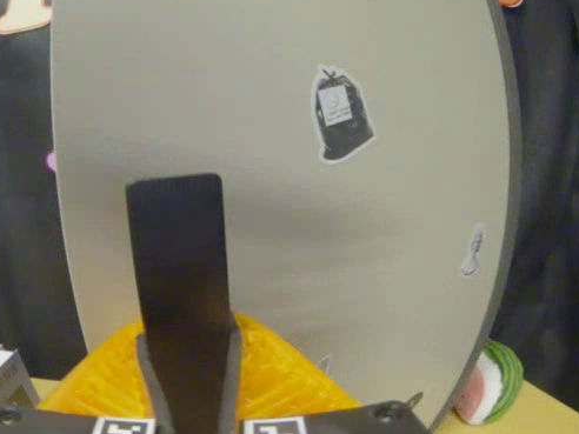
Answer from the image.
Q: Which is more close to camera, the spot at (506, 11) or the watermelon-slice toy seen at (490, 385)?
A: Looks like the watermelon-slice toy seen at (490, 385).
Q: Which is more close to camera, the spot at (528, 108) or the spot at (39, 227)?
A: Looks like the spot at (39, 227).
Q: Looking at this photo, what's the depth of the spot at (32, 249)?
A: Roughly 0.618 metres.
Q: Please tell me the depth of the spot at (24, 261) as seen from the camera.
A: It's 0.618 metres away.
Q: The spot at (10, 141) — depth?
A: Close to 0.579 metres.
